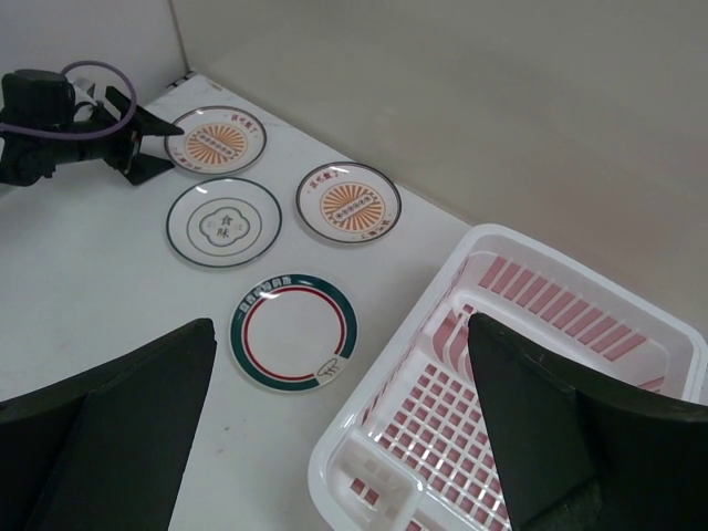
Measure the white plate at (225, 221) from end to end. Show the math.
True size: about 17.9 cm
Opposite edges: (167, 222), (281, 222)
Size in the image = 281 - 167 = 114 px
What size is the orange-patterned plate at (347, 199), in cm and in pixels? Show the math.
True size: about 17.7 cm
Opposite edges: (297, 202), (401, 202)
Size in the image = 401 - 297 = 104 px
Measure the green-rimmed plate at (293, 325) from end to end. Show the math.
True size: about 17.6 cm
Opposite edges: (230, 332), (356, 332)
Size in the image = 356 - 230 = 126 px
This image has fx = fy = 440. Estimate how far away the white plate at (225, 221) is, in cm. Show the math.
Depth = focal length * true size / size in the image = 440 * 17.9 / 114 = 69.1 cm
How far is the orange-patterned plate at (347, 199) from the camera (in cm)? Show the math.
Depth = focal length * true size / size in the image = 440 * 17.7 / 104 = 74.9 cm
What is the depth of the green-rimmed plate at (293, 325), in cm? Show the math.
Depth = focal length * true size / size in the image = 440 * 17.6 / 126 = 61.5 cm
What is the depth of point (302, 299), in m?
0.65
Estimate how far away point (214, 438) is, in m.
0.54
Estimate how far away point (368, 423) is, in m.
0.54
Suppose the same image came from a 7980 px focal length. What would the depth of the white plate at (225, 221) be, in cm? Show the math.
Depth = focal length * true size / size in the image = 7980 * 17.9 / 114 = 1253.0 cm
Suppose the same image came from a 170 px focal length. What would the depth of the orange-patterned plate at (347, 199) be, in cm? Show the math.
Depth = focal length * true size / size in the image = 170 * 17.7 / 104 = 28.9 cm
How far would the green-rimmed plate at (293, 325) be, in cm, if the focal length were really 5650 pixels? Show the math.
Depth = focal length * true size / size in the image = 5650 * 17.6 / 126 = 789.2 cm
